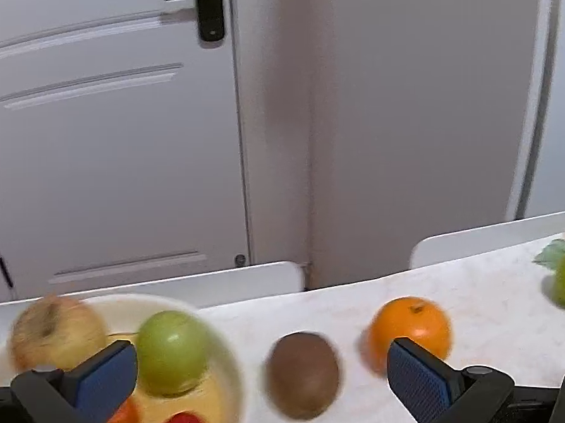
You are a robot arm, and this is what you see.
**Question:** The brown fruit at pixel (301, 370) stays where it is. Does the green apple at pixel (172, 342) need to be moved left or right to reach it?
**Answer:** right

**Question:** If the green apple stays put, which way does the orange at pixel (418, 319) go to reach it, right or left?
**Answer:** left

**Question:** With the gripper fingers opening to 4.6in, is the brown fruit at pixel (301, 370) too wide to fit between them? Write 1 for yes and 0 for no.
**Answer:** 0

